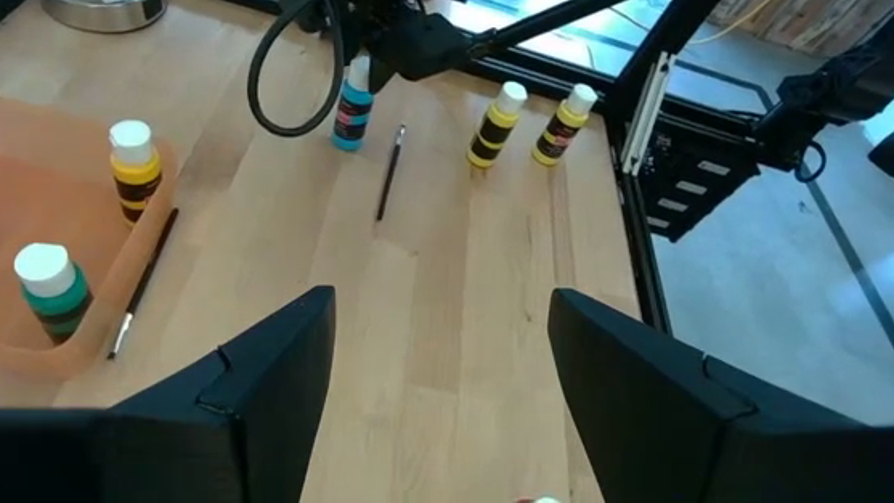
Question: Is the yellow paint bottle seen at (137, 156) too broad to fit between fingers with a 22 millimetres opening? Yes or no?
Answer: Yes.

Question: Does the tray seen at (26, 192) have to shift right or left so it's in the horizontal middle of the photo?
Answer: right

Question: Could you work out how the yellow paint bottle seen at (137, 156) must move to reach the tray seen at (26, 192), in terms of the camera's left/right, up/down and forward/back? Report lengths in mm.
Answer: left 123, down 22, forward 59

